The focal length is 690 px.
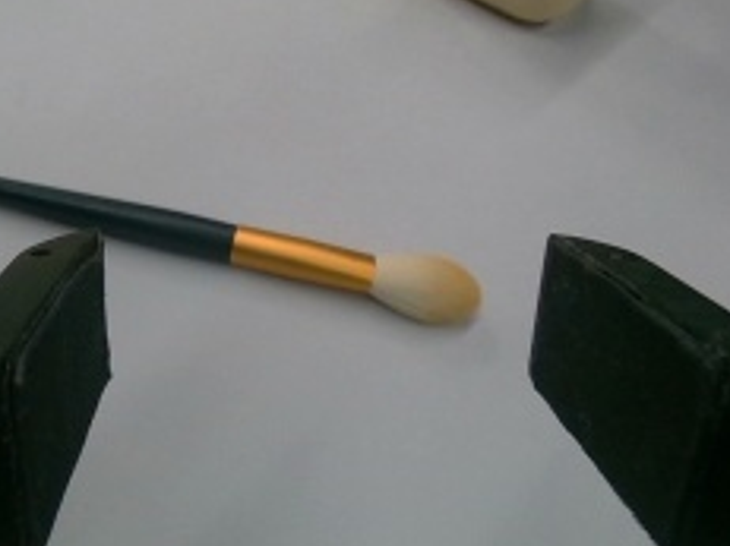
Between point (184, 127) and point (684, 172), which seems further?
point (684, 172)

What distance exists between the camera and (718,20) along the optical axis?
0.413 metres

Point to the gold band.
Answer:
[301,260]

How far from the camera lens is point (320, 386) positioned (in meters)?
0.207

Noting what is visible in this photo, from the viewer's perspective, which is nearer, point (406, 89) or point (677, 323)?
point (677, 323)

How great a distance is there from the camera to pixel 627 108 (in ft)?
1.114

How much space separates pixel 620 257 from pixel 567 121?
0.237 m

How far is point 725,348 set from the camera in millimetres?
77

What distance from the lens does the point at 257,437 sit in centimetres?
19.1

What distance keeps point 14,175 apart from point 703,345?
0.216m

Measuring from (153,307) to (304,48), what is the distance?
6.13 inches

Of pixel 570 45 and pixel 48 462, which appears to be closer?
pixel 48 462

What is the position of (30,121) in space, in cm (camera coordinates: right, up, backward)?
(-12.4, 5.7, -23.8)

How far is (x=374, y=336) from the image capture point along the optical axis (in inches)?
8.79

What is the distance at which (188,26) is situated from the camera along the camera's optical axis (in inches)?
11.66

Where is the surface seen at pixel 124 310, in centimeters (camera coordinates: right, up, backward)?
(-7.4, -1.2, -20.2)

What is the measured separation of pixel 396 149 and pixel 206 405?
0.450 feet

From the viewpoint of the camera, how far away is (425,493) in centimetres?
19.6
